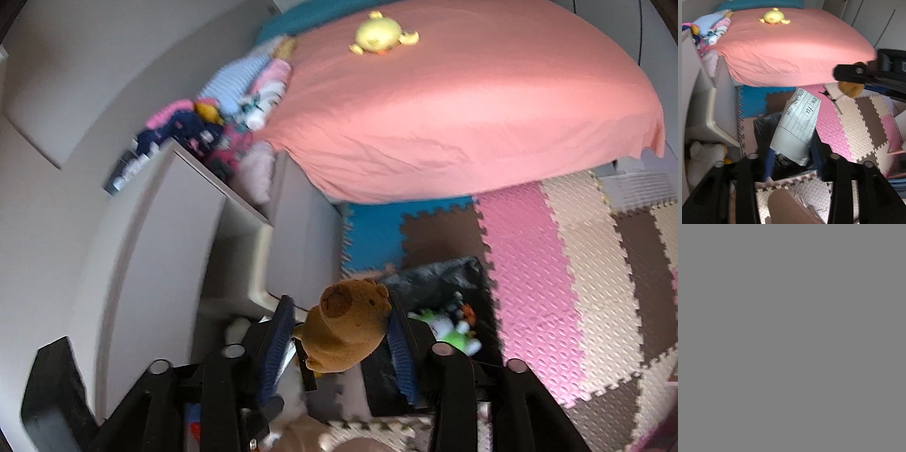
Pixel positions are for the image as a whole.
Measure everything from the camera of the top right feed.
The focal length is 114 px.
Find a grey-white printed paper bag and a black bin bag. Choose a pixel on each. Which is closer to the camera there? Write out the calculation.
Grey-white printed paper bag: at (796, 126), depth ≈ 10.3 cm
Black bin bag: at (766, 125), depth ≈ 63.2 cm
Comparison: 10.3 < 63.2
Answer: grey-white printed paper bag
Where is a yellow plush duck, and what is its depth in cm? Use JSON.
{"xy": [773, 17], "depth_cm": 67.9}
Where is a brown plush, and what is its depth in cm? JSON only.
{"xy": [850, 88], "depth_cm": 11.0}
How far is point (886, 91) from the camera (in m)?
0.10
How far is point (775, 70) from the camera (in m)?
0.75
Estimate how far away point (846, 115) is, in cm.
92.9
